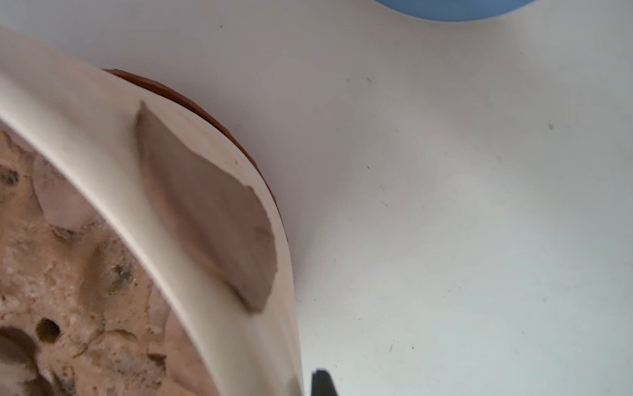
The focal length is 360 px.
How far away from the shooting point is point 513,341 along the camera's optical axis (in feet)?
0.844

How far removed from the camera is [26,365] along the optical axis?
10.8 cm

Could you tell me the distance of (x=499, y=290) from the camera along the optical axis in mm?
252

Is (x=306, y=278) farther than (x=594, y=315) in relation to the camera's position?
No

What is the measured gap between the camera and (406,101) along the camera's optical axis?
22.9 cm

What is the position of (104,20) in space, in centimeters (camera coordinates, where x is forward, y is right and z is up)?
(20.4, -12.9, 10.0)

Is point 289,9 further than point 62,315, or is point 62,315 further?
point 289,9

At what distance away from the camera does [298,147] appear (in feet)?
0.740

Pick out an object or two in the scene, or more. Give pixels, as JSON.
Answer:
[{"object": "dried mud", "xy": [210, 211]}]

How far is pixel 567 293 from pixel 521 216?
59mm

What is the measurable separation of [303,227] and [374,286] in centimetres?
5.9

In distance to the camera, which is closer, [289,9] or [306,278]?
[289,9]

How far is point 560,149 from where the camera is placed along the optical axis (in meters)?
0.243

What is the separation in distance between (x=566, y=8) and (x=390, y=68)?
0.112m

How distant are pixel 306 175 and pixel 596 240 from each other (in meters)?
0.193

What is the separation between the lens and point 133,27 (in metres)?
0.206

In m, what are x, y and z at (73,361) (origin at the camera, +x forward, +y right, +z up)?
(0.111, -0.078, -0.049)

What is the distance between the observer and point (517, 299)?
0.254 m
